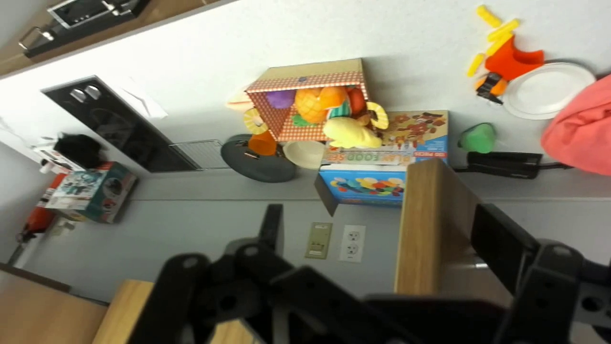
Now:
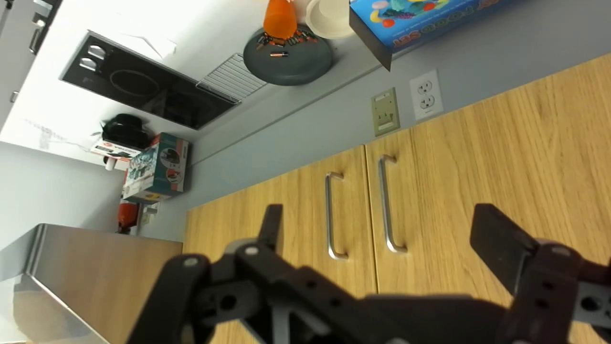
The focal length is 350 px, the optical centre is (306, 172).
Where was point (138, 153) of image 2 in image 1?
[82, 170]
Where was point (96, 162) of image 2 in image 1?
[31, 157]
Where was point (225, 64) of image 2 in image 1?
[203, 143]
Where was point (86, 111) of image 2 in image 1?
[50, 119]
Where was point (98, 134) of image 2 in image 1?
[50, 140]
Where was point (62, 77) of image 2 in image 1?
[45, 91]
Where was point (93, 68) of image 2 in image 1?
[81, 100]
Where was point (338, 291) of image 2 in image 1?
on the gripper
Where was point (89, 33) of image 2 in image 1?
[95, 78]
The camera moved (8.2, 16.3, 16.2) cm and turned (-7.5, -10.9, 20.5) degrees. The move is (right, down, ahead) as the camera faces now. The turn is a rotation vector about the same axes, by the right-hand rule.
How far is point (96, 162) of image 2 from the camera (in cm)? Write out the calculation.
In image 1: (31, 157)
Lens distortion: small
Corrected for the turn = (31, 157) rotated by (7.5, 10.9, -20.5) degrees = (128, 191)
Parallax in x = 128 - 96 = 32 px
Pixels from centre = 128 - 306 = -178 px
Depth = (focal length * move right - pixels from centre * move ahead) / parallax = (350 * 8.2 - (-178) * 16.2) / 32 = (2870 - (-2883.6)) / 32 = 5753.6 / 32 = 179.8 cm
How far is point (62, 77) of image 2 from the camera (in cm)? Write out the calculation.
In image 1: (45, 91)
Lens distortion: small
Corrected for the turn = (45, 91) rotated by (7.5, 10.9, -20.5) degrees = (114, 132)
Parallax in y = 132 - 77 = 55 px
Pixels from centre = 132 - 172 = -40 px
Depth = (focal length * move down - pixels from centre * move ahead) / parallax = (350 * 16.3 - (-40) * 16.2) / 55 = (5705 - (-648)) / 55 = 6353 / 55 = 115.5 cm
